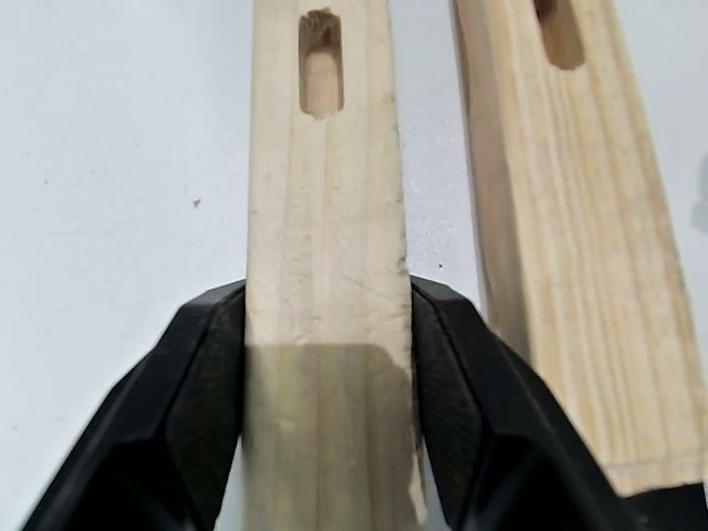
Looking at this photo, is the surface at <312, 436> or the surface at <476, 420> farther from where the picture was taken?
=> surface at <312, 436>
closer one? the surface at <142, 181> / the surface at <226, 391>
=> surface at <226, 391>
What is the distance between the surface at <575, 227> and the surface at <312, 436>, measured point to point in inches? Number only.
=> 3
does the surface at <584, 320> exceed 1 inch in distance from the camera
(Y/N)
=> Y.
